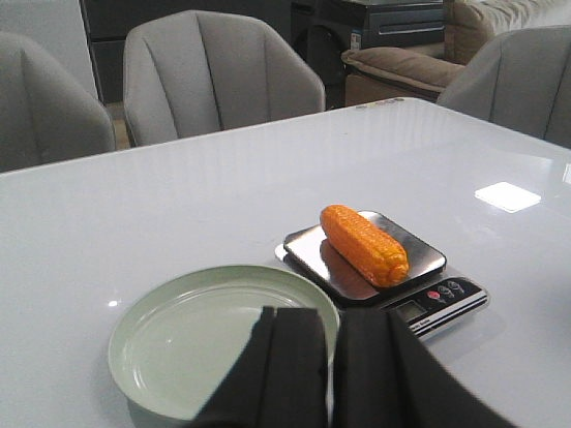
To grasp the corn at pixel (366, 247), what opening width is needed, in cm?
4.4 centimetres
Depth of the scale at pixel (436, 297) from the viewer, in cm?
50.1 centimetres
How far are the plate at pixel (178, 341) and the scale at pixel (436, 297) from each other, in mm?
247 millimetres
